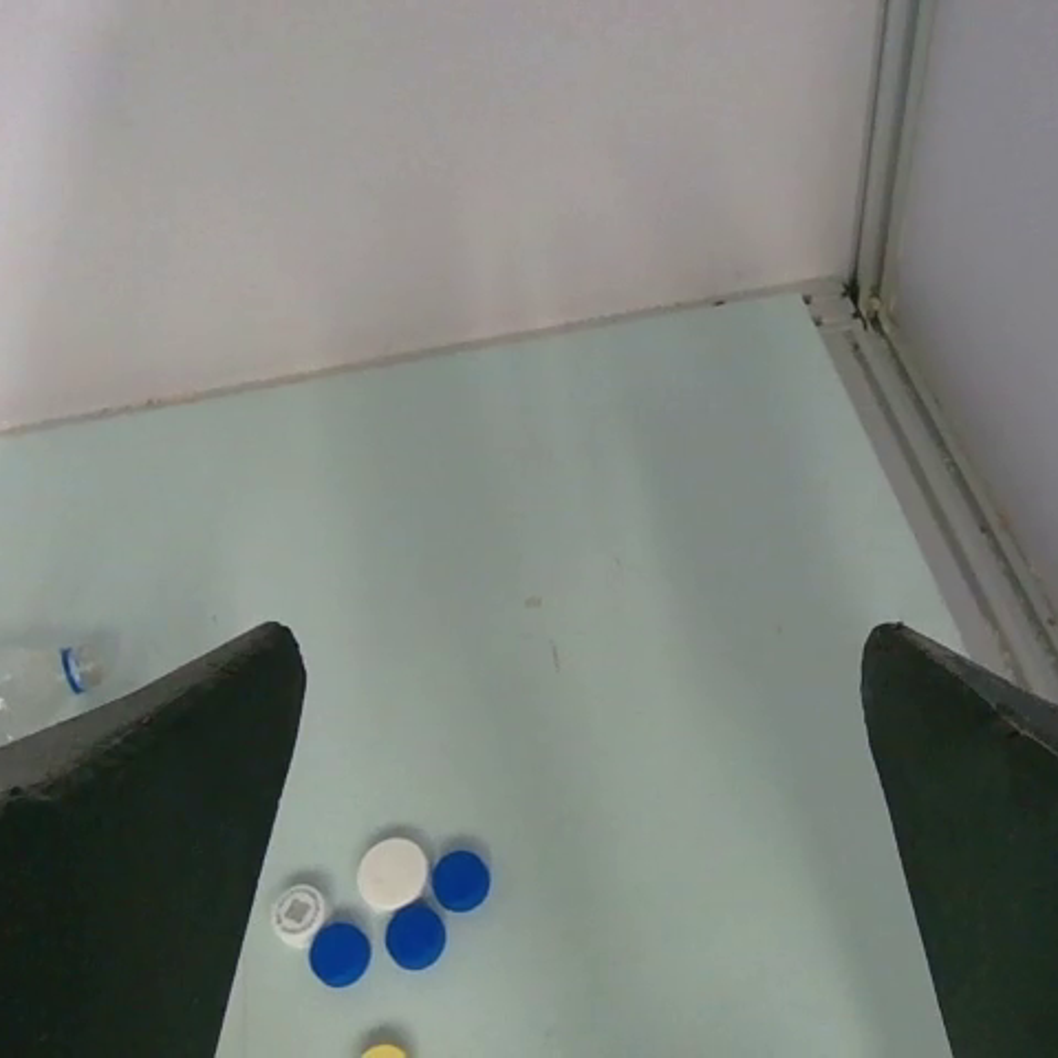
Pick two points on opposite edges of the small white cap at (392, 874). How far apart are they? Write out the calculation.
Actual size ≈ 3.9 cm
Opposite edges: (366, 902), (420, 847)
Size in the image = √((420 - 366)² + (902 - 847)²) = 77 px
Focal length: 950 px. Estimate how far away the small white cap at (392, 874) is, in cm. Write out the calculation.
Depth = focal length · actual size / size in the image = 950 · 3.9 / 77 = 48.1 cm
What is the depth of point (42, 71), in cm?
61.4
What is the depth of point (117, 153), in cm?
66.0
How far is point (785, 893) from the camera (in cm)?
48.8
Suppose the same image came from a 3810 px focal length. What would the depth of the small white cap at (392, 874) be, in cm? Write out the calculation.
Depth = focal length · actual size / size in the image = 3810 · 3.9 / 77 = 193.0 cm
